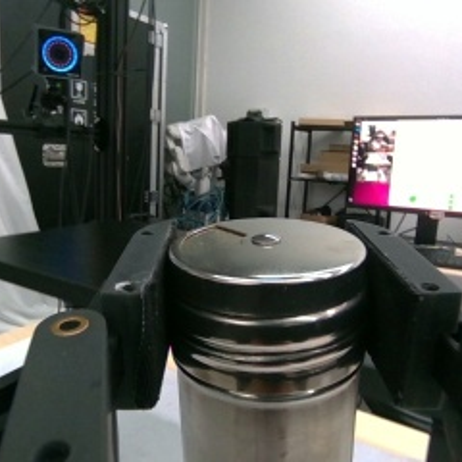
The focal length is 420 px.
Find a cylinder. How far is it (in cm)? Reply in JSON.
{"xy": [266, 274], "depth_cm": 7.7}
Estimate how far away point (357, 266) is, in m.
0.081
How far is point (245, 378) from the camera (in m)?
0.077
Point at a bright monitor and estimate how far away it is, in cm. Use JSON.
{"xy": [439, 166], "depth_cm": 150.9}
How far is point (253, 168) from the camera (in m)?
2.542
